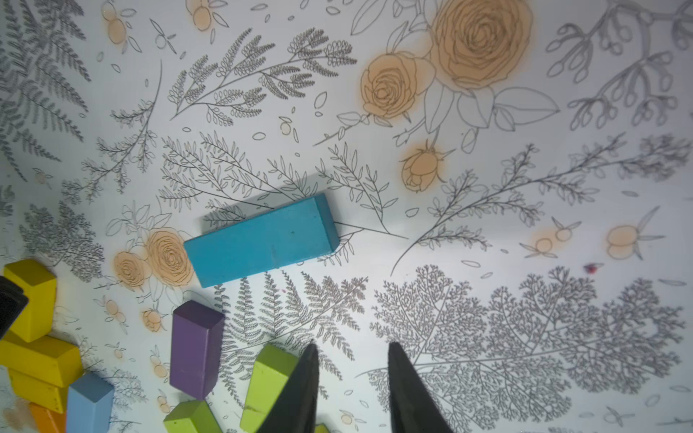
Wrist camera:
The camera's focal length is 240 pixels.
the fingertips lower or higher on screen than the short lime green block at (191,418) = higher
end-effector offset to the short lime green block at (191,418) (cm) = 12 left, 12 down, 4 forward
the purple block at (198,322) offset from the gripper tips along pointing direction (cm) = 5
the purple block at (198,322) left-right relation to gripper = left
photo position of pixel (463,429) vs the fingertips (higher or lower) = lower
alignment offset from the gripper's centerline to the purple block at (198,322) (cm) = 10 left, 4 down
